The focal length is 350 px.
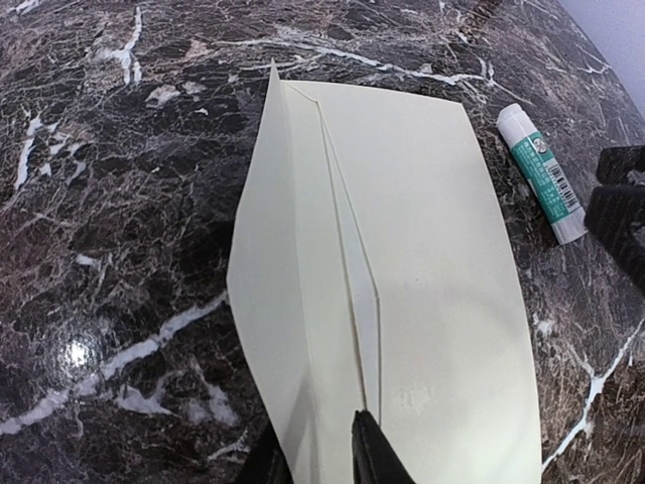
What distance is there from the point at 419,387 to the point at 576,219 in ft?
0.43

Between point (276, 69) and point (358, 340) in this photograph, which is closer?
point (358, 340)

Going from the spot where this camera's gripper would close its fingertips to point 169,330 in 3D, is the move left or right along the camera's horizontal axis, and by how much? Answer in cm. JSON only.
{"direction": "left", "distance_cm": 5.3}

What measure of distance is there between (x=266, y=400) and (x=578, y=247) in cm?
20.8

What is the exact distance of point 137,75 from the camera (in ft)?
0.46

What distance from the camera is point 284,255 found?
130mm

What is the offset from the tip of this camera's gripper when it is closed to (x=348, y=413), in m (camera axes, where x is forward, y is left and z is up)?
(0.024, -0.010, -0.008)

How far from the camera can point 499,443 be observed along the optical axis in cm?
12.5

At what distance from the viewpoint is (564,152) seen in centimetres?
20.9

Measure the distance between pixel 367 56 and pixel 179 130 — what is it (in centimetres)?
11.6

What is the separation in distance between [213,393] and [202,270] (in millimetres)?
44

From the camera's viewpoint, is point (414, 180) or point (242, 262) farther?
point (414, 180)

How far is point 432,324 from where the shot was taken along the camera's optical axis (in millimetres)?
136

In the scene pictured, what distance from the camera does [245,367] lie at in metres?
0.12

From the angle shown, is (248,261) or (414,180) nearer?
(248,261)

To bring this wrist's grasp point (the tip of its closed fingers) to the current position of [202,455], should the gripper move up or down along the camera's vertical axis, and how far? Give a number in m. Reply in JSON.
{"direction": "down", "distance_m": 0.020}

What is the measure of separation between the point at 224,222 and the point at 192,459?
8.9cm

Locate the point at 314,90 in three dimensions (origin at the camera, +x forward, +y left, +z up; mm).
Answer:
(162, 0, 77)

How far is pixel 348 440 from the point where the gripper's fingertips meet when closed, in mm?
29

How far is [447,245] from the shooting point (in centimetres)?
15.0

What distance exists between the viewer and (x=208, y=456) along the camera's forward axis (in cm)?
10.1

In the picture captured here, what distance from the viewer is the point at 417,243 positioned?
146mm

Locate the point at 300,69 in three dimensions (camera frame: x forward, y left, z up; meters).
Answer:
(0.165, 0.007, 0.091)

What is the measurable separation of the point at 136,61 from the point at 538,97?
28.8cm

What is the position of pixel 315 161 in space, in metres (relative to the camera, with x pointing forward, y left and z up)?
(0.147, -0.001, 0.035)
